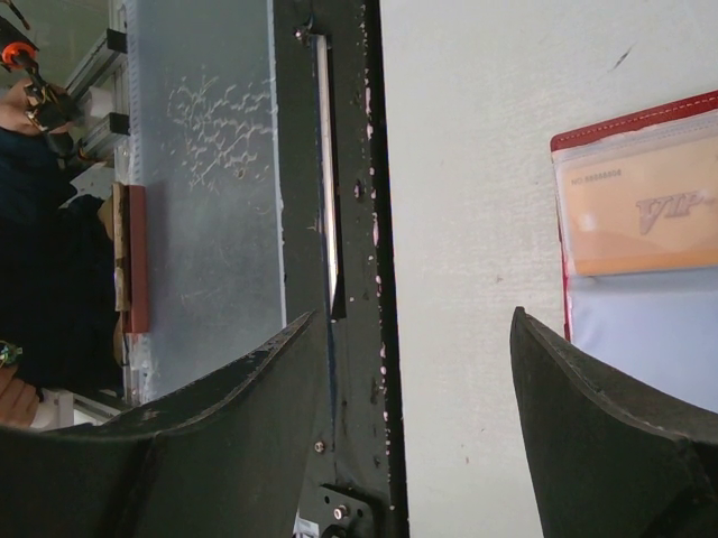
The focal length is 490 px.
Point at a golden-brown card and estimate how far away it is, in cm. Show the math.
Pixel: (670, 204)
Edges: (657, 149), (680, 268)
Size in the image = sqrt((680 - 657)**2 + (268 - 149)**2) = 121 px
Physical size ~ 5.5 cm
Distance = focal length * physical size / size in the image = 490 * 5.5 / 121 = 22.3 cm
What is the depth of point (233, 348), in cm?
50.0
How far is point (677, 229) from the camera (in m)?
0.21
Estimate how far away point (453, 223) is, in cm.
31.5
